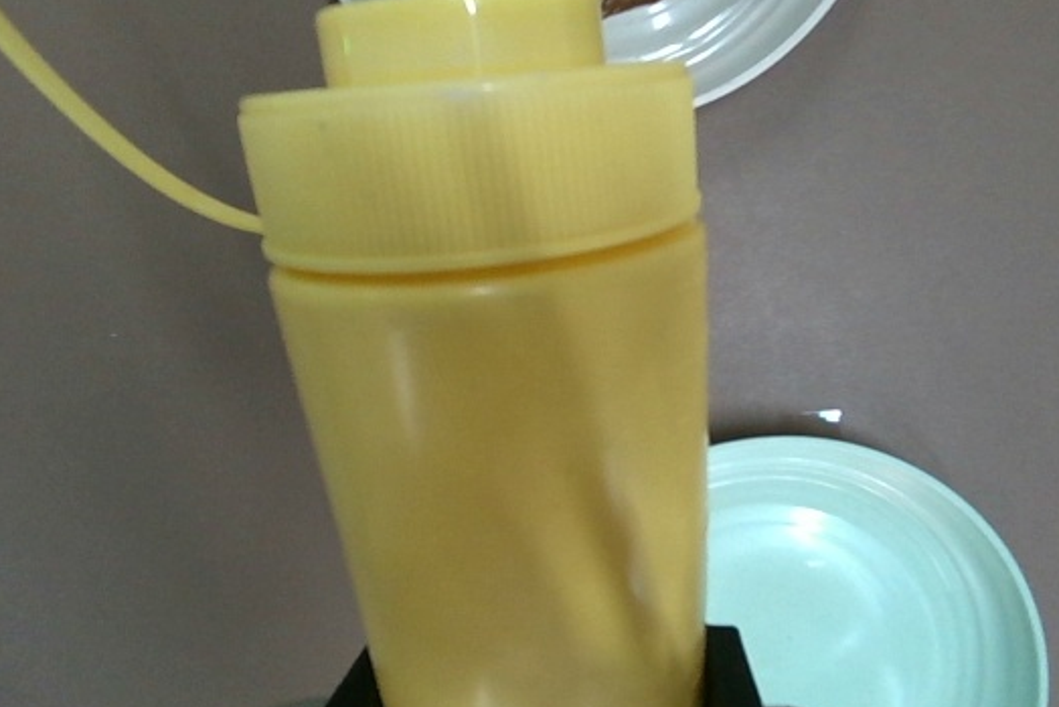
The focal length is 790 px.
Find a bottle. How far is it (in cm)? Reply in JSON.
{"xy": [478, 205], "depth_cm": 7.5}
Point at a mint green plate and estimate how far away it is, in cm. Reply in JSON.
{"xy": [879, 604], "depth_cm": 29.9}
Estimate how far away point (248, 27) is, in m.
0.27
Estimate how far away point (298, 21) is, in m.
0.27
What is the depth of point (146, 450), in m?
0.29
